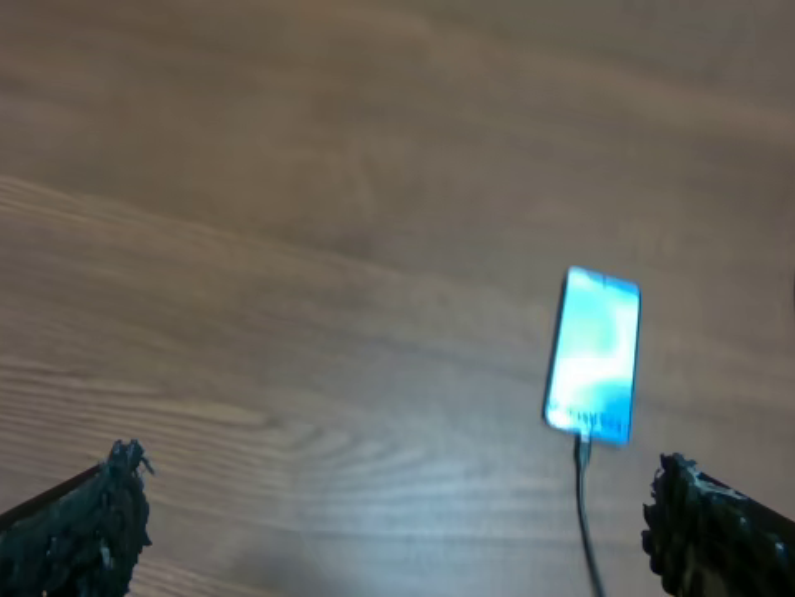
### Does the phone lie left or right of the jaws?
right

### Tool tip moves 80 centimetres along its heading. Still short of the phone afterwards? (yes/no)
No

